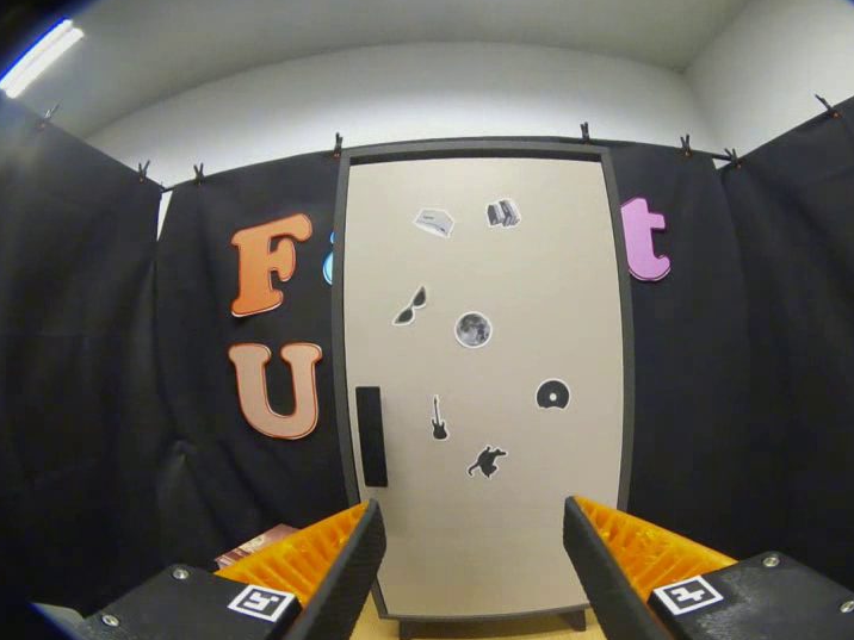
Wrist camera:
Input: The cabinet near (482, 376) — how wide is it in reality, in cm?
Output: 35.8 cm
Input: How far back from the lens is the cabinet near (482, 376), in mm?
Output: 464 mm
